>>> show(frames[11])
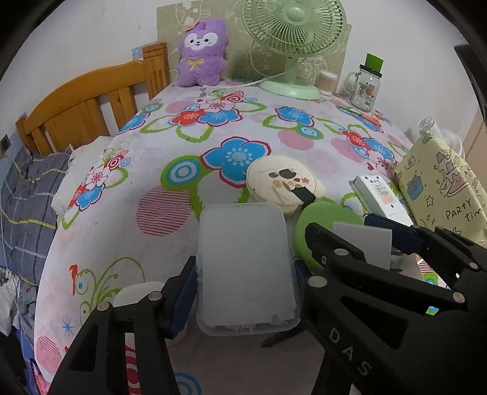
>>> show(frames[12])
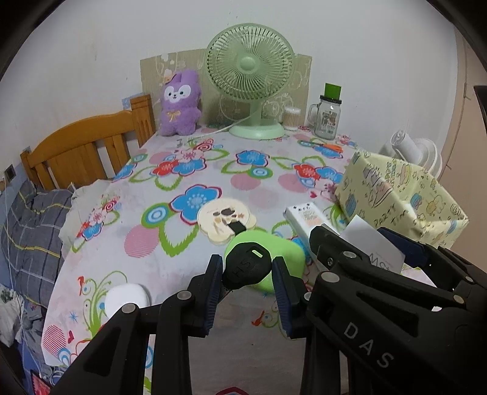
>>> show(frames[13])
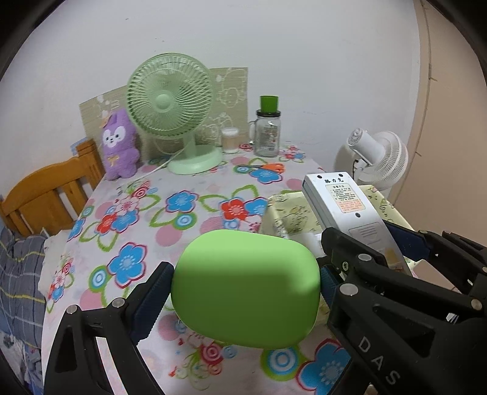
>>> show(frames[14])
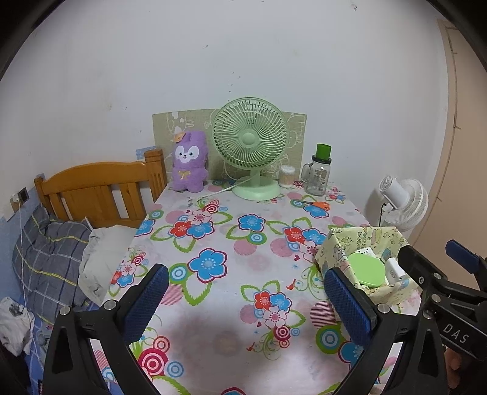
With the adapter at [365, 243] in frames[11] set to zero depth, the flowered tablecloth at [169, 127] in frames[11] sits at 15.1 cm.
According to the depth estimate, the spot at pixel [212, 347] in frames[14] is 23.3 cm from the camera.
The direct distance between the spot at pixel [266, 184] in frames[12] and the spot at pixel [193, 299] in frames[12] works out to 27.6 cm.
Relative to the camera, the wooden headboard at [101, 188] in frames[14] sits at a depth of 67.9 cm.
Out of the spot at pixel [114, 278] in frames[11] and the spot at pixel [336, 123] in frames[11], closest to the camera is the spot at pixel [114, 278] in frames[11].
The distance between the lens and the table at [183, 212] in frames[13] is 36.8 cm.
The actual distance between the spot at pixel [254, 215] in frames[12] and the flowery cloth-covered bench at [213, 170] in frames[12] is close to 14.6 cm.
